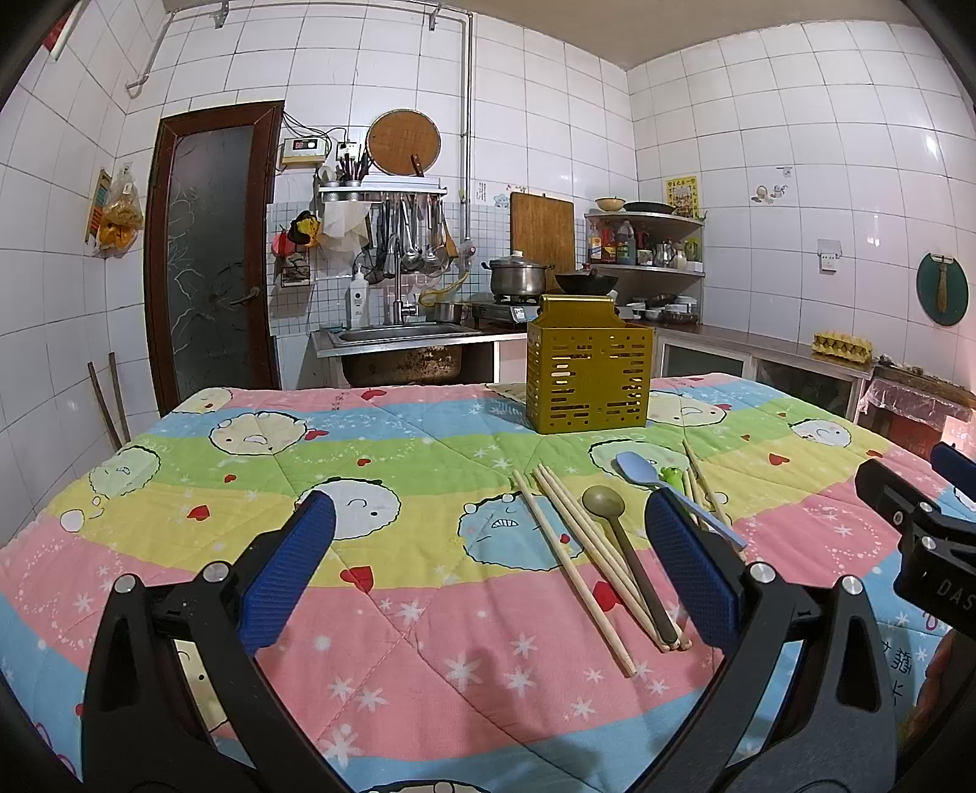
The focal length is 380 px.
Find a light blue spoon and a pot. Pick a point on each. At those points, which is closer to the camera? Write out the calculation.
Light blue spoon: pixel (638, 469), depth ≈ 33.6 cm
Pot: pixel (516, 276), depth ≈ 152.4 cm
Compare the depths: 33.6 < 152.4
Answer: light blue spoon
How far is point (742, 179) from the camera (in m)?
1.542
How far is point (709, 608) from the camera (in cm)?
6.2
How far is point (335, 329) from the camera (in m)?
1.460
